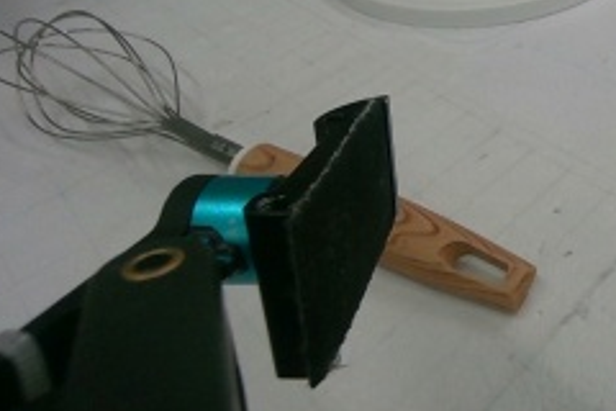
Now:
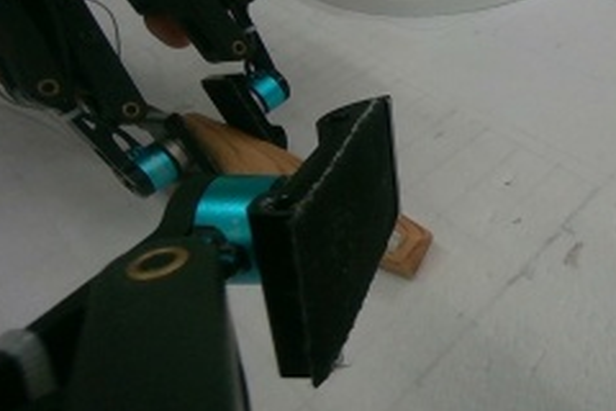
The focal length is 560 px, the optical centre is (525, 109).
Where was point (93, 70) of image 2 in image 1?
moved
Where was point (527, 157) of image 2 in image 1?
[576, 183]
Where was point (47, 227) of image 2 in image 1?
[90, 248]
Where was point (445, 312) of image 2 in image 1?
[495, 353]
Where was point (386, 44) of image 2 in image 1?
[425, 58]
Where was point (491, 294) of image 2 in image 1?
[543, 334]
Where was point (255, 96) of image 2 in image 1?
moved
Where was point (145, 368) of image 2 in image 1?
on the gripper
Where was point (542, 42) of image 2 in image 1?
[587, 56]
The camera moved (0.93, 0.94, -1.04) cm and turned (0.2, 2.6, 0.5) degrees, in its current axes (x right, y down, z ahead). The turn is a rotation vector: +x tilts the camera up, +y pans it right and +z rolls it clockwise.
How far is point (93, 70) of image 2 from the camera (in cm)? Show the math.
Match in image 1: it moved, so can't triangulate
Depth ≈ 17.2 cm
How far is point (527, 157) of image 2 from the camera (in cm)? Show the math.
Match in image 1: (576, 183)
Lens distortion: small
Without the rotation = (576, 183) rotated by (-0.2, -2.6, -0.5) degrees = (551, 184)
Shift in y = 184 - 157 = 27 px
Pixels from centre = 184 - 109 = 75 px
Depth = (focal length × move down - pixels from centre × move ahead) / shift = (560 × 0.94 - 75 × (-1.04)) / 27 = (526.4 - (-78)) / 27 = 604.4 / 27 = 22.4 cm
